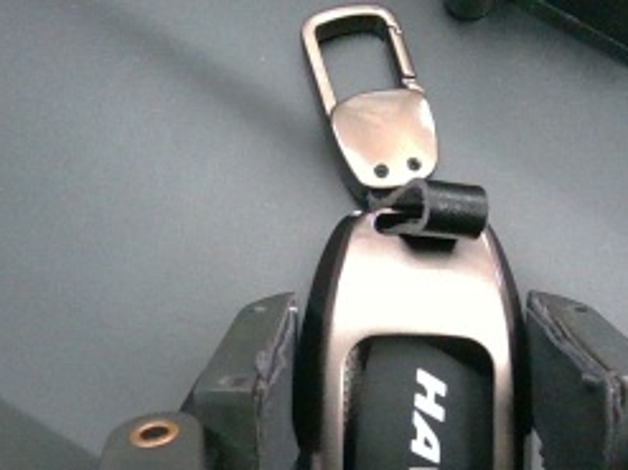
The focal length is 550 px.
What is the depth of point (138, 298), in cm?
11.3
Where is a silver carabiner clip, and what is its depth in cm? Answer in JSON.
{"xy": [382, 120], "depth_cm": 11.7}
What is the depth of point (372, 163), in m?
0.115
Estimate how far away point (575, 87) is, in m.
0.124
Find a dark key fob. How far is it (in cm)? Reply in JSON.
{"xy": [408, 374], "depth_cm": 8.5}
